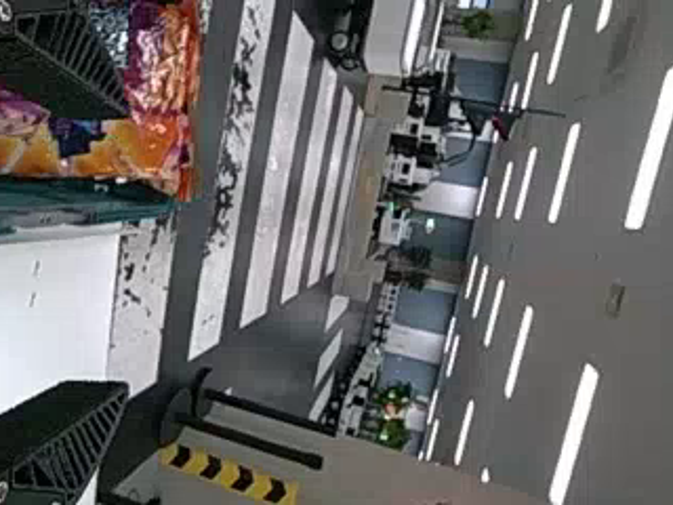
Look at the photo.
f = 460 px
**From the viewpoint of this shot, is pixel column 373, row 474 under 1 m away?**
No

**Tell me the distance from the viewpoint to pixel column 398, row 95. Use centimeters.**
639.1 cm

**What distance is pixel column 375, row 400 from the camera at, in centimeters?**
1101.6 cm

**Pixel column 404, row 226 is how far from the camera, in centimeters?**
956.3 cm

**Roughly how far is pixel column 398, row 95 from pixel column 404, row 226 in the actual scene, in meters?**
3.609 m

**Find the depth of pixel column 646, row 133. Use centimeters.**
393.3 cm

